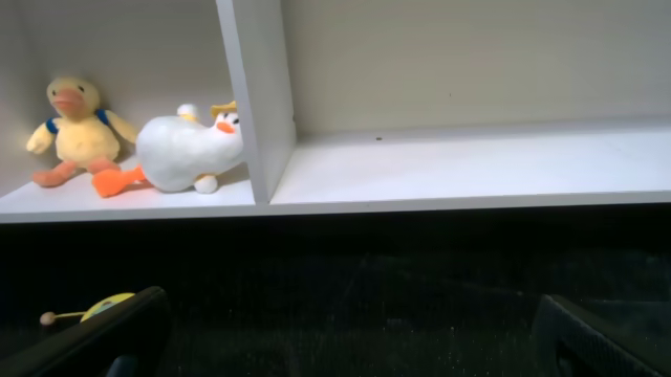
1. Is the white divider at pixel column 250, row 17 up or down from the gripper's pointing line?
up
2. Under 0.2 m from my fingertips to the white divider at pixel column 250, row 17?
No
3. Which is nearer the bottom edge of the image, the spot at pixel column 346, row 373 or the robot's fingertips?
The spot at pixel column 346, row 373
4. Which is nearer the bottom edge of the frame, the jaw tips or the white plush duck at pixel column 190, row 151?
The jaw tips
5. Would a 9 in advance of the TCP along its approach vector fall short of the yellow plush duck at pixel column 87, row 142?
Yes
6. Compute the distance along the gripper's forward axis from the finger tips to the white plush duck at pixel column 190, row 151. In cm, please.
23.3
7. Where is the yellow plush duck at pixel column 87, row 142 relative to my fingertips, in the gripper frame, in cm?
left: 30.1 / down: 6.8 / forward: 30.9
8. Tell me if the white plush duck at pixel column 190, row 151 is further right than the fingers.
No
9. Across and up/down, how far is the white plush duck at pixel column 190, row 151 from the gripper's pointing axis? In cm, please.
left: 14.3 / down: 4.8
